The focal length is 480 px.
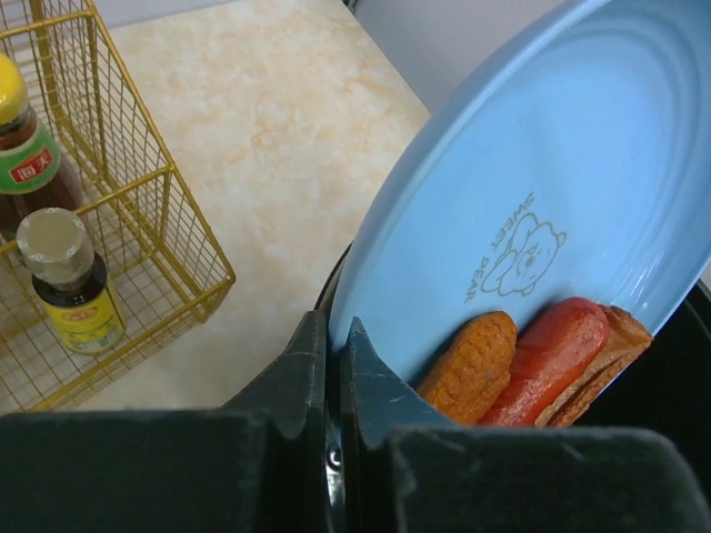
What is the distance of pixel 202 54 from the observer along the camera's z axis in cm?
51.6

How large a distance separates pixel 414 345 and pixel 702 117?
0.137 metres

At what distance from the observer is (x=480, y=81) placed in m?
0.103

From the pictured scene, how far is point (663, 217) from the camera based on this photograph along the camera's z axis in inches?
8.44

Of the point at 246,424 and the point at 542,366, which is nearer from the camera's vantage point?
the point at 246,424

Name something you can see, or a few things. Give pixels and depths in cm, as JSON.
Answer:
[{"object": "smaller bottle", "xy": [76, 293], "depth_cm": 24.2}, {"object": "dark sauce bottle", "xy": [9, 167], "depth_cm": 21.7}, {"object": "blue plate", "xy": [609, 146], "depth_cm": 17.6}]

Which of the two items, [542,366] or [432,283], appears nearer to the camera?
[432,283]

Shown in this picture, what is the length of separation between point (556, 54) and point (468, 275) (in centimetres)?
7.4

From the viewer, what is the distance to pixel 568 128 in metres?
0.158

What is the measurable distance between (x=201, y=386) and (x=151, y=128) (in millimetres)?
215

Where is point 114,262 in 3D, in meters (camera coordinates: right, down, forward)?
(-0.203, -0.003, 0.393)

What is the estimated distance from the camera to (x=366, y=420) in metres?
0.072

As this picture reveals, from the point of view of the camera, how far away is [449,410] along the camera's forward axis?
17.6 centimetres

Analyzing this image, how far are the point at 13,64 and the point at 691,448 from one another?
0.376 metres

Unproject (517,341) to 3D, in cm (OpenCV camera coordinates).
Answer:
(6.9, 3.2, 21.0)

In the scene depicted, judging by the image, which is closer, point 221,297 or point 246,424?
point 246,424

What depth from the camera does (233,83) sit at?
20.40 inches

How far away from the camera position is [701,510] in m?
0.031
